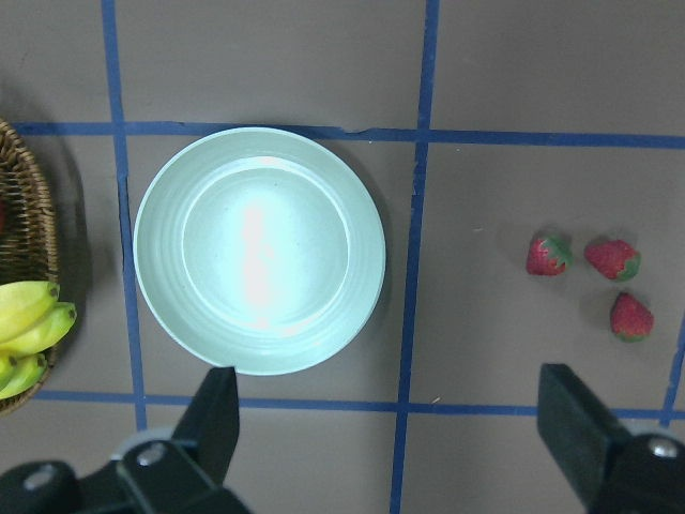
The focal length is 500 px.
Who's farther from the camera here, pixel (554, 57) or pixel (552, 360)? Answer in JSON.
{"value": "pixel (552, 360)"}
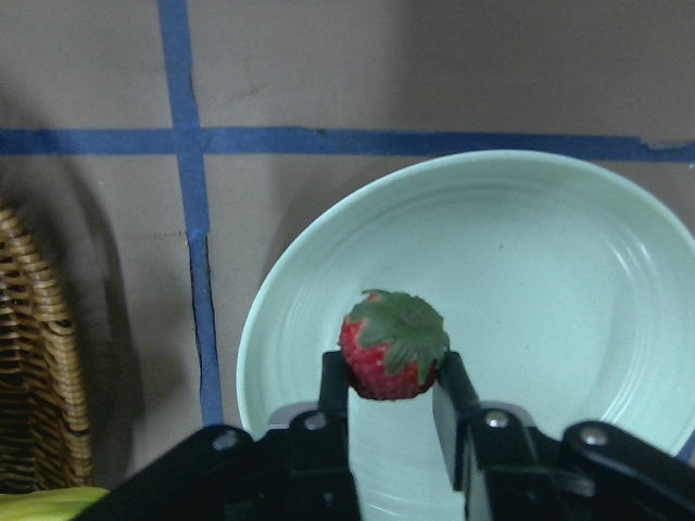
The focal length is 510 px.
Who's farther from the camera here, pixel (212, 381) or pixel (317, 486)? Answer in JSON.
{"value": "pixel (212, 381)"}
